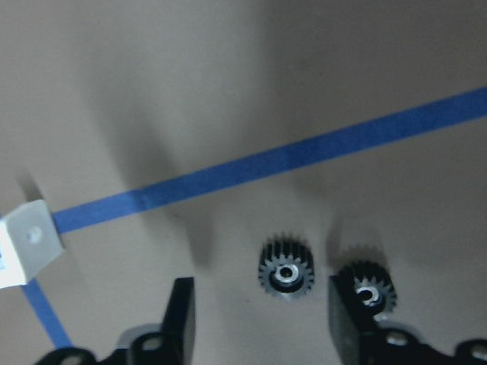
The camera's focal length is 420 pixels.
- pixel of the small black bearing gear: (x=285, y=274)
